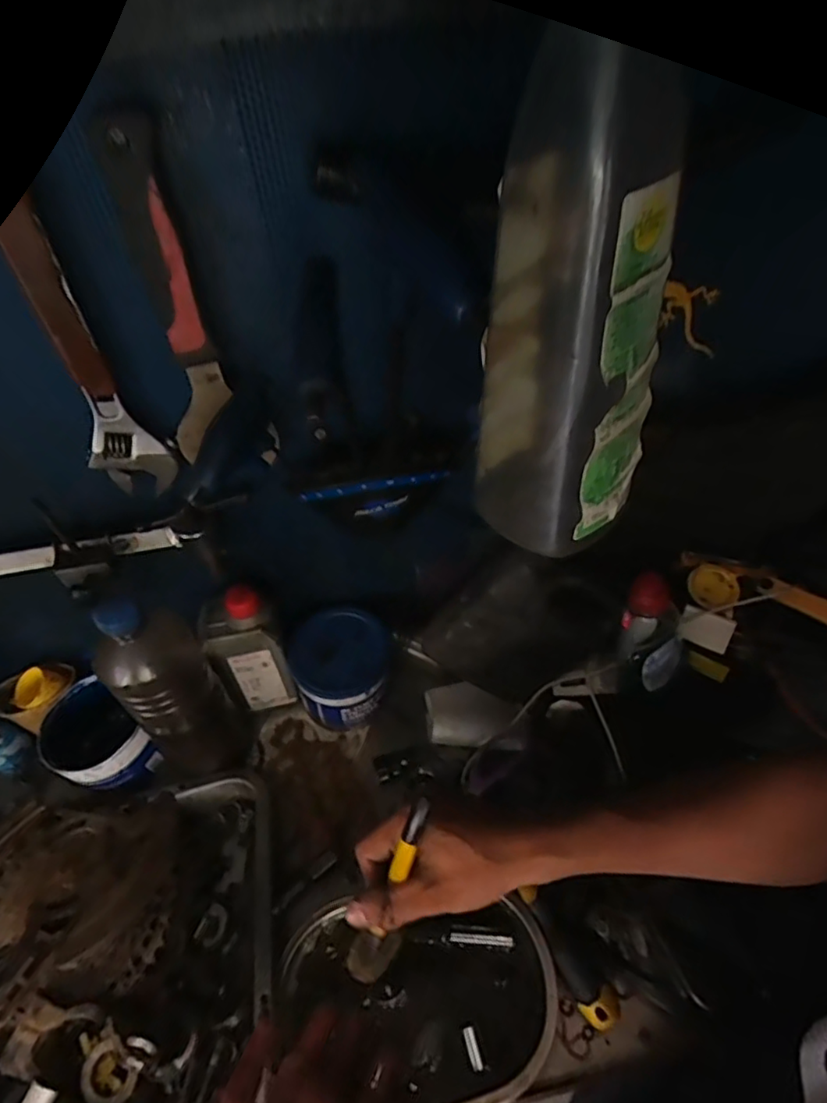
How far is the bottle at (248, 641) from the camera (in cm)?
61.5
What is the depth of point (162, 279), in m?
0.385
